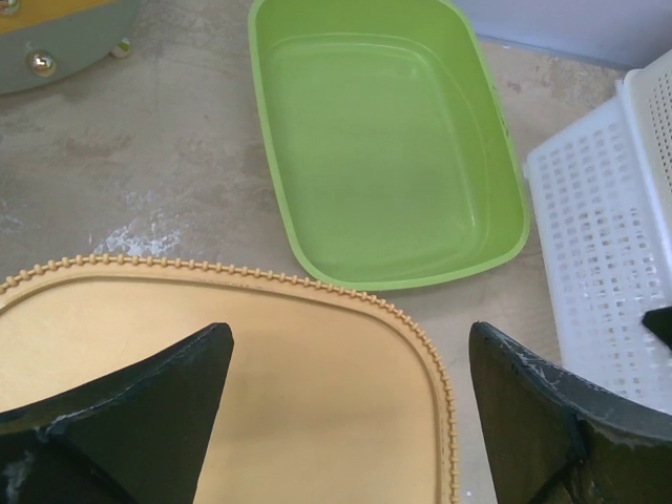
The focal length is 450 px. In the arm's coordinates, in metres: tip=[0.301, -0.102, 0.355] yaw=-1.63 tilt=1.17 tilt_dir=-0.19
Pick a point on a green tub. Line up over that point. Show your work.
Green tub: pixel (400, 193)
Where the gripper would land: (326, 345)
Error right in the image ≈ 0.142 m
Error up in the image ≈ 0.224 m
Image right, in the arm's axes = (cos(yaw), sin(yaw)) = (cos(-1.63), sin(-1.63)) = (-0.059, -0.998)
Image up, in the arm's axes = (-sin(yaw), cos(yaw)) = (0.998, -0.059)
Move = error right × image right + error up × image up = 0.142 × (-0.059, -0.998) + 0.224 × (0.998, -0.059) = (0.215, -0.155) m
Goal = tip + move = (0.301, -0.102) + (0.215, -0.155) = (0.516, -0.257) m
Length of the move = √(0.215² + (-0.155)²) = 0.265 m
Already lined up (within 0.02 m)? 0.265 ≥ 0.02, so no
